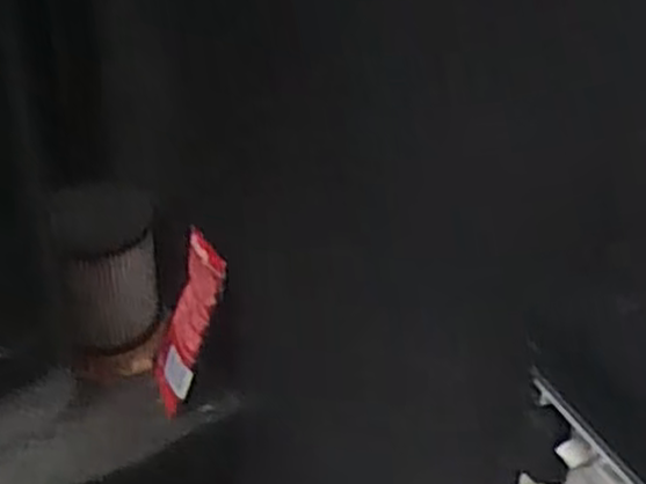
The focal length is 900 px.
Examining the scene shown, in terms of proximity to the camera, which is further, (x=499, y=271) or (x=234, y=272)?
(x=234, y=272)

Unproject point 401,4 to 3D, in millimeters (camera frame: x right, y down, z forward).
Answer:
(27, -83, 314)

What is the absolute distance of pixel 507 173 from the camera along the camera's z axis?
46.9 centimetres

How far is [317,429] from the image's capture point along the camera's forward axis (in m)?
0.837

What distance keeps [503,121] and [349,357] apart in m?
0.407

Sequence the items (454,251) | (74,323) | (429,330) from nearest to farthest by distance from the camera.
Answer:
(454,251)
(429,330)
(74,323)

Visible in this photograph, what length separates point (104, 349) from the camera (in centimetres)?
84.5

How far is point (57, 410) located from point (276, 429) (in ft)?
0.638

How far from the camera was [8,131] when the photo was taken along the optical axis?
645 mm

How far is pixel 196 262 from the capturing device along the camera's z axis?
753 millimetres

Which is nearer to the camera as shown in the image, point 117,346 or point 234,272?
point 234,272

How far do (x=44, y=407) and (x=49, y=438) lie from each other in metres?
0.041

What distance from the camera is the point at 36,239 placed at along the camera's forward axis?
737mm

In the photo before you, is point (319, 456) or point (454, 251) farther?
point (319, 456)

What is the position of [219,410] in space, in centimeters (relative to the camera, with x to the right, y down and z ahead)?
(-9.1, 14.9, 80.2)

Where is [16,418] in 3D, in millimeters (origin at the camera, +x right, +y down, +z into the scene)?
(-262, 152, 788)

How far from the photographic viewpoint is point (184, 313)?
2.554 feet

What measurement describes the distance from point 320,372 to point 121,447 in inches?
7.09

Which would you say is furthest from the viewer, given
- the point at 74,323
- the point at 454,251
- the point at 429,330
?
the point at 74,323

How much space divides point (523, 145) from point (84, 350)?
1.736 ft

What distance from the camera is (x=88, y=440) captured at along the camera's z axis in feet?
2.471

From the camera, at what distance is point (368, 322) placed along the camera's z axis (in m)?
0.728

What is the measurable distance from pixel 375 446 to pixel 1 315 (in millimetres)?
344
